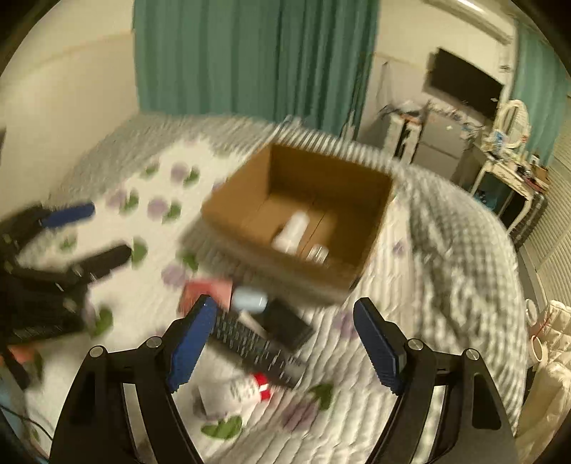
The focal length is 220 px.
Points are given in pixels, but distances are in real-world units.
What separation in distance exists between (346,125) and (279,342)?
224.5cm

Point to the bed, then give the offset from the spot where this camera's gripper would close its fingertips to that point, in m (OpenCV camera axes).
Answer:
[463,250], offset (0.291, -0.019, 0.144)

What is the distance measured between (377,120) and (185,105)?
1.69 meters

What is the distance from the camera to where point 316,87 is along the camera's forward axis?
1.82 metres

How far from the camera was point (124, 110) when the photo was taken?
2.157 feet

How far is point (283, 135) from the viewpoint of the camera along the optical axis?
0.60 metres

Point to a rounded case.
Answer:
(249, 299)

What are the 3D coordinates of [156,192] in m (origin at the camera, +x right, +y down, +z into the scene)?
(-0.246, -0.090, 0.363)

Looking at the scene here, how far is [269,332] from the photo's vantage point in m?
0.26

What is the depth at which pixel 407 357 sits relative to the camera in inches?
2.67

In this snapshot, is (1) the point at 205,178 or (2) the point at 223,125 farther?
(2) the point at 223,125

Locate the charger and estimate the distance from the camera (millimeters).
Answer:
[318,252], 298 millimeters

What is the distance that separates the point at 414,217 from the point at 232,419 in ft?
1.48

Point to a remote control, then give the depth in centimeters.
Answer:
(256, 347), 23.2 centimeters

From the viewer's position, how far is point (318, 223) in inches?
15.19

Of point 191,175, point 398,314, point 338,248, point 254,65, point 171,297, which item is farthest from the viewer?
point 254,65

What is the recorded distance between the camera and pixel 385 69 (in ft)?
4.60

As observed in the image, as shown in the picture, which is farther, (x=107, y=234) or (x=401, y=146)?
(x=401, y=146)

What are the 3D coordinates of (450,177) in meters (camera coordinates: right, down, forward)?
(1.448, -0.544, 1.475)

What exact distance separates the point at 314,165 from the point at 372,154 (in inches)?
11.99

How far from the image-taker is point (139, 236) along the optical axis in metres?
0.30

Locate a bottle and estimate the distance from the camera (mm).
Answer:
(246, 387), 196 mm
